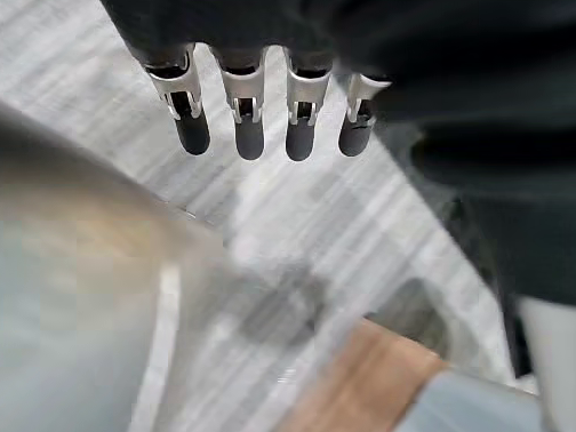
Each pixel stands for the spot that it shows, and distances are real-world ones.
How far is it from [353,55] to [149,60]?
0.203 feet

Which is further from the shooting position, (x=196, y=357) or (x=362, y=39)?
(x=196, y=357)

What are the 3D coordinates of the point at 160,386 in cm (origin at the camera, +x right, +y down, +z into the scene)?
(-19.0, 25.5, 51.3)

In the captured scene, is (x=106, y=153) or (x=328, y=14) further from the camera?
(x=106, y=153)

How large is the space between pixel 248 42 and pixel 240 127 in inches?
2.98

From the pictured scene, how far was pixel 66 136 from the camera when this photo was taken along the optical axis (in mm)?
461

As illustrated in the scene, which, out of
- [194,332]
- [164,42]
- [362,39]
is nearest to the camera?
[362,39]

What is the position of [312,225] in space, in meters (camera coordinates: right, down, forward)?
(0.044, 0.017, 0.605)

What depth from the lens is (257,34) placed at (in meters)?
0.083

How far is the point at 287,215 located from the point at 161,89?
467mm

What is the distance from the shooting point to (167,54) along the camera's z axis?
0.096m

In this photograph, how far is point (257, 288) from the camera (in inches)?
22.42

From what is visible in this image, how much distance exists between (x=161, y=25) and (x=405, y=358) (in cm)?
57.7

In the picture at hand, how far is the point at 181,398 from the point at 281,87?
0.518 metres

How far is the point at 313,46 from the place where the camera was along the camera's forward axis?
0.088 meters

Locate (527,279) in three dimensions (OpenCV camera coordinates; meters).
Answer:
(0.045, 0.012, 0.068)

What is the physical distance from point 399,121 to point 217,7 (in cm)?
4.5

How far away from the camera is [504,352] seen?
2.645ft

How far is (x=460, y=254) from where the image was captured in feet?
2.438

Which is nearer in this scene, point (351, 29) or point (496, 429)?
point (351, 29)

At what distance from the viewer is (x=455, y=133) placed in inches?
2.50

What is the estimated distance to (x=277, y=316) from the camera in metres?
0.584

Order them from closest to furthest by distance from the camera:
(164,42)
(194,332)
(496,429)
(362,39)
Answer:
(362,39)
(164,42)
(496,429)
(194,332)
